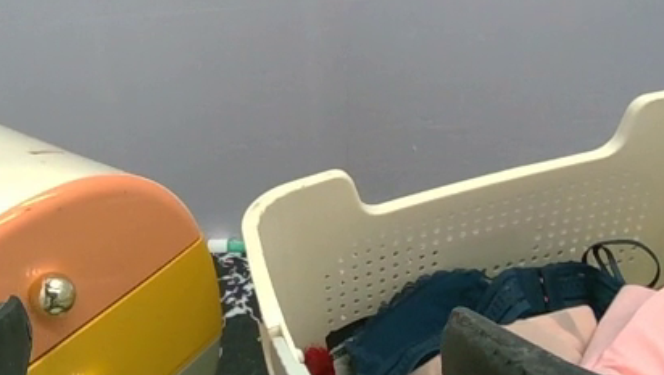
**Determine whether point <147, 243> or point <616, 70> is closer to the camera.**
point <147, 243>

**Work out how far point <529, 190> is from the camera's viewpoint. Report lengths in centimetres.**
49.4

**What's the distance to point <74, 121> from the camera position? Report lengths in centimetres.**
64.5

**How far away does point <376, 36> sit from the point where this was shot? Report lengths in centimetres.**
60.7

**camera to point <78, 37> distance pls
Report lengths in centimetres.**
60.4

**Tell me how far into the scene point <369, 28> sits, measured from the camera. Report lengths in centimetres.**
60.3

